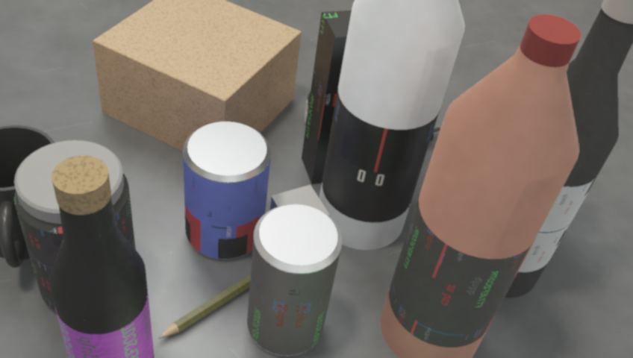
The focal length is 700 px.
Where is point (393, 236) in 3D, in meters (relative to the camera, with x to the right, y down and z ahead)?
(0.075, 0.055, 0.673)

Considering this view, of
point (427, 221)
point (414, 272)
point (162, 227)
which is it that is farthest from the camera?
point (162, 227)

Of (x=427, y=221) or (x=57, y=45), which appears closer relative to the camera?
(x=427, y=221)

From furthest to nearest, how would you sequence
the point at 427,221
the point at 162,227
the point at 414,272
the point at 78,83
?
the point at 78,83 > the point at 162,227 > the point at 414,272 > the point at 427,221

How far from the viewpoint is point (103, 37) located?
70.2cm

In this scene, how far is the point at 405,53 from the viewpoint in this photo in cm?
50.8

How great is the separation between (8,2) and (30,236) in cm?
49.7

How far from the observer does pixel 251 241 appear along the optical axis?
2.084ft

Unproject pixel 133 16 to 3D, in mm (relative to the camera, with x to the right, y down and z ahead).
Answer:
(-193, -171, 734)

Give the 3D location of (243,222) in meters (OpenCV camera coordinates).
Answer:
(-0.064, 0.038, 0.608)

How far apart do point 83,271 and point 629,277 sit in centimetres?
52.3

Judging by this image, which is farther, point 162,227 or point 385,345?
point 162,227

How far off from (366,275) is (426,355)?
10.6cm

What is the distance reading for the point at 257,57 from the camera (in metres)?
0.708

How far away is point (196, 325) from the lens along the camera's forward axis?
59.0 cm

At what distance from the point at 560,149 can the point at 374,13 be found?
0.172 meters

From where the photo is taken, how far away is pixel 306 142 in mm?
721

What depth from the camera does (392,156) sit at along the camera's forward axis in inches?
22.93

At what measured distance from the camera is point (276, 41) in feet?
2.402

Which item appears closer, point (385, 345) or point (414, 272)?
point (414, 272)

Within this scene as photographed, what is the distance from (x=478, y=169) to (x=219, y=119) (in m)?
0.318

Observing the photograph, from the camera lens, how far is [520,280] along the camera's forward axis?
2.065ft

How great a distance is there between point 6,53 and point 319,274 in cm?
52.9
